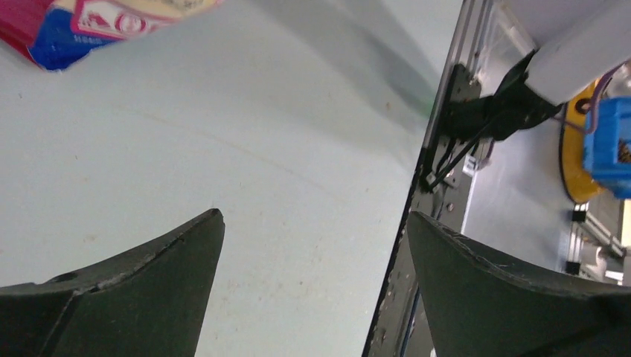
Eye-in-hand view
Which is at a greater distance from the camera, the spot at pixel column 277, row 271 or the spot at pixel column 142, row 189? Reply in plain English. The spot at pixel column 277, row 271, I'd say.
I'd like the distance from the camera to the spot at pixel column 503, row 190. Reply in plain English. Roughly 581mm from the viewpoint.
Would the spot at pixel column 520, row 100 be more than 200mm from the camera in this shot? yes
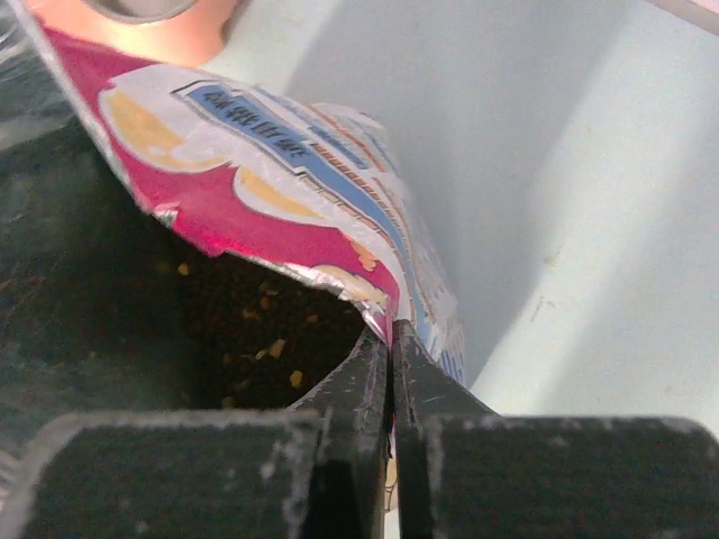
Which is at a greater distance from the camera, the spot at pixel column 573, row 381 or the spot at pixel column 74, row 210? Reply in plain English. The spot at pixel column 573, row 381, I'd say.
I'd like the distance from the camera to the spot at pixel column 305, row 96. Reply in plain English. Roughly 466mm from the viewpoint.
Would the spot at pixel column 591, row 270 be more than 300mm from the camera in this shot? yes
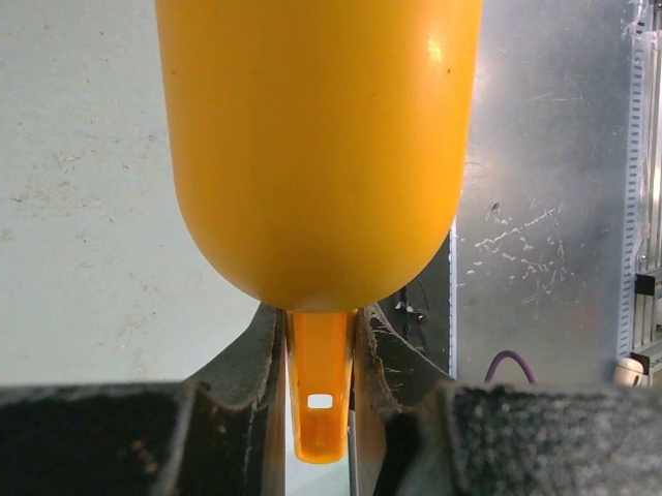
Which is at a greater distance from the camera, the spot at pixel column 296, row 377 or the spot at pixel column 0, row 339? Reply in plain English. The spot at pixel column 0, row 339, I'd say.
I'd like the distance from the camera to the spot at pixel column 549, row 111. Reply in plain English. Roughly 501mm from the viewpoint.
Would the spot at pixel column 524, row 193 be more than 400mm from the camera in this shot? yes
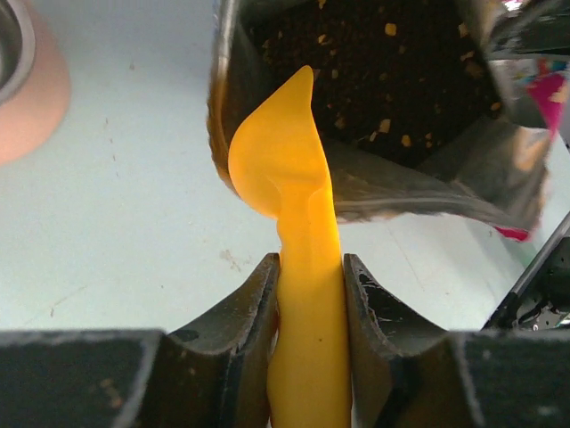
Which is at a greater distance from the camera, the spot at pixel column 308, row 255 or the spot at pixel column 50, row 184? Reply in plain English. The spot at pixel column 50, row 184, I'd say.
I'd like the distance from the camera to the spot at pixel column 476, row 237. Reply in plain English. Roughly 496mm from the viewpoint.
Would the spot at pixel column 285, row 343 be more than 60mm from the camera in this shot? yes
